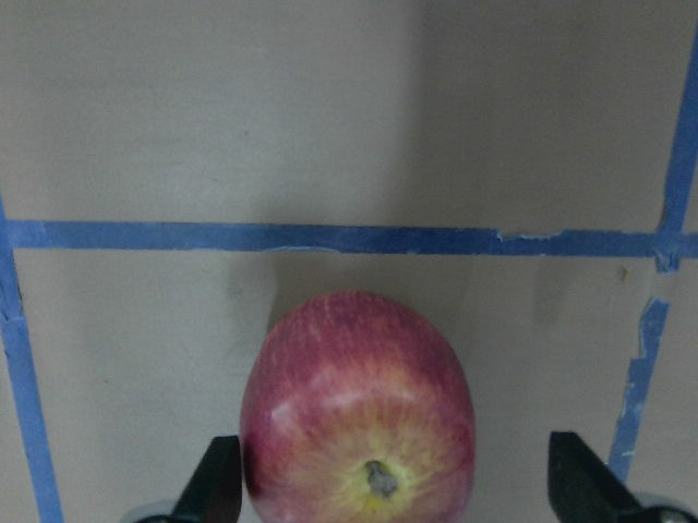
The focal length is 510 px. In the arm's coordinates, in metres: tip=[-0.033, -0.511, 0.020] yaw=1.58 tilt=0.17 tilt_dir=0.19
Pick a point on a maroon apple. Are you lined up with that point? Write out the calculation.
Maroon apple: pixel (357, 422)
Where the gripper would land: (391, 444)
Gap right in the picture ≈ -0.011 m
Gap up in the picture ≈ 0.024 m
Picture right, in the arm's axes = (cos(yaw), sin(yaw)) = (cos(1.58), sin(1.58)) = (-0.009, 1.000)
Picture up, in the arm's axes = (-sin(yaw), cos(yaw)) = (-1.000, -0.009)
Move = gap right · picture right + gap up · picture up = -0.011 · (-0.009, 1.000) + 0.024 · (-1.000, -0.009) = (-0.024, -0.011) m
New position = tip + move = (-0.033, -0.511) + (-0.024, -0.011) = (-0.057, -0.522) m
Length of the move = √((-0.024)² + (-0.011)²) = 0.026 m
Lined up (within 0.02 m)? 0.026 ≥ 0.02, so no
